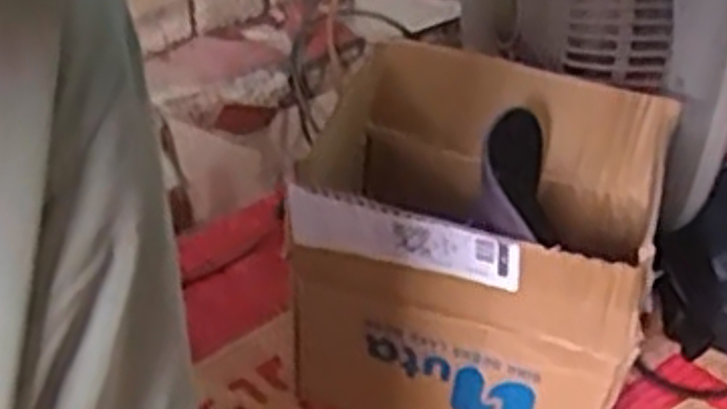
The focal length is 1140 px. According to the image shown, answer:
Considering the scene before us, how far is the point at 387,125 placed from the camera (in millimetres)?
873

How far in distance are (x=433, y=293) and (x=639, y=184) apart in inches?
7.57

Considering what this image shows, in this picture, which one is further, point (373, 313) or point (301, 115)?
point (301, 115)

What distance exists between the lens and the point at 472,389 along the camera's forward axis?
78.5 cm

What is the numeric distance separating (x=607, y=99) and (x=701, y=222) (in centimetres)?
21.7

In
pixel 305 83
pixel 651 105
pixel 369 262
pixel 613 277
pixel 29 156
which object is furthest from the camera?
pixel 305 83

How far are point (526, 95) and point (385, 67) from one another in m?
0.11

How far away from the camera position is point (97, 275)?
0.31 m

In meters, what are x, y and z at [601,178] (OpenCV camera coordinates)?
(0.174, -0.019, 0.835)

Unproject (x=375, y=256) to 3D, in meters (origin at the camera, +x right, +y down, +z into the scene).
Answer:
(0.008, 0.034, 0.729)

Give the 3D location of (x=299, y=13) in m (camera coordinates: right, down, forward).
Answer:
(-0.060, -0.179, 1.064)

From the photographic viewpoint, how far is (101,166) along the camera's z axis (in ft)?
0.97

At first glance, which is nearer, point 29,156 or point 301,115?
point 29,156

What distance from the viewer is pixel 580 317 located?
2.304ft

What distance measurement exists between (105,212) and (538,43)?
0.66 metres

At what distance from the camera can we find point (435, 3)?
1.13 m

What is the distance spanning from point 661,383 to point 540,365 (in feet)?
0.66

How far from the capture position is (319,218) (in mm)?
714

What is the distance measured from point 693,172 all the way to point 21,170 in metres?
0.70

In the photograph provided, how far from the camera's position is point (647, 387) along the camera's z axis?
89.2cm

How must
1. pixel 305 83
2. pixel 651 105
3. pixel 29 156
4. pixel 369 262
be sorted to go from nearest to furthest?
1. pixel 29 156
2. pixel 369 262
3. pixel 651 105
4. pixel 305 83

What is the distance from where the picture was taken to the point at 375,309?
30.62 inches

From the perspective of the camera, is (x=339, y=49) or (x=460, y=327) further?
(x=339, y=49)
